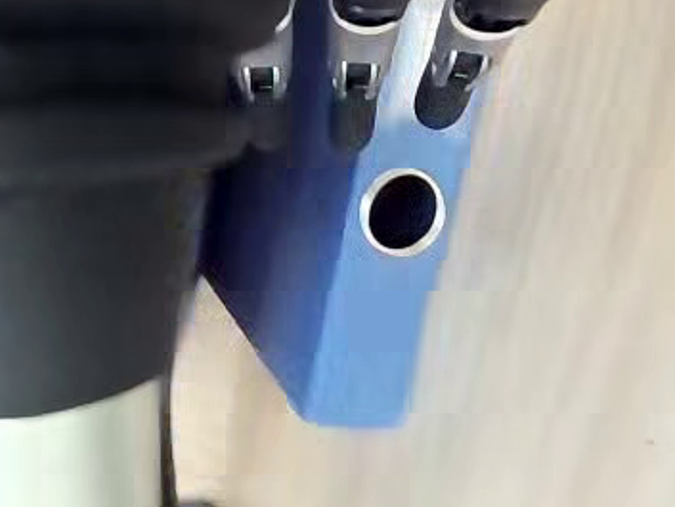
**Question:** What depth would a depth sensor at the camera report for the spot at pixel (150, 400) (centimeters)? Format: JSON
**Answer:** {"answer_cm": 7.2}

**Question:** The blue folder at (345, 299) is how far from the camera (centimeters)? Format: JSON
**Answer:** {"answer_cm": 20.6}

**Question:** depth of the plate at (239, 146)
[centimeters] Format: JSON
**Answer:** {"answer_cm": null}

